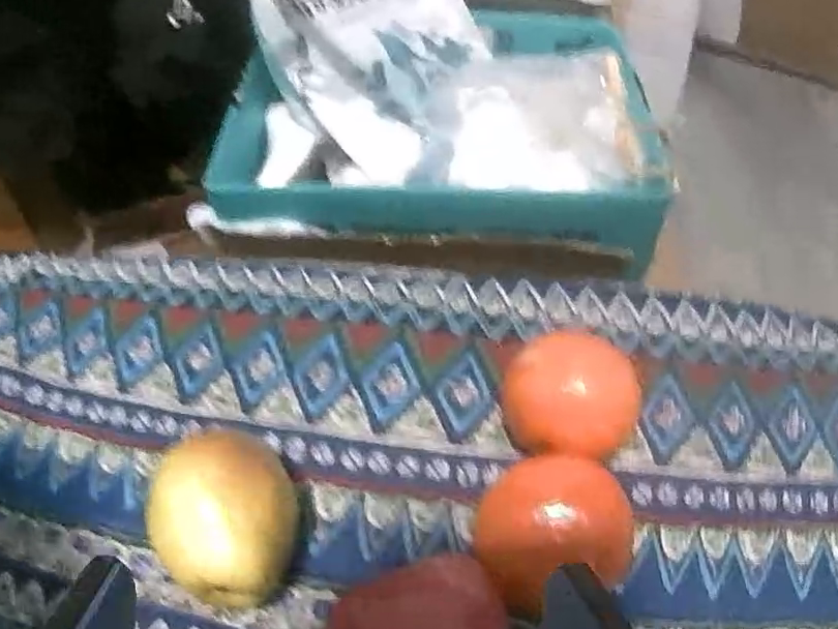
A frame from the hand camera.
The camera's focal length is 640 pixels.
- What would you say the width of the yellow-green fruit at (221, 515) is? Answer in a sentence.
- The real width of the yellow-green fruit at (221, 515) is roughly 6.5 cm.
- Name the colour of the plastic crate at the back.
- The crate is teal green.
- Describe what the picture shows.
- A yellow fruit, two round orange fruits and a partly visible dark red object sit on a patterned blue cloth, with a teal crate of plastic-wrapped items behind them.
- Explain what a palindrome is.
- A palindrome is a word or phrase that reads the same forwards and backwards, such as "level".
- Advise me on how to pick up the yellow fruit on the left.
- Grip it gently around its widest part with just enough force to lift it, so that it doesn't bruise or roll away.
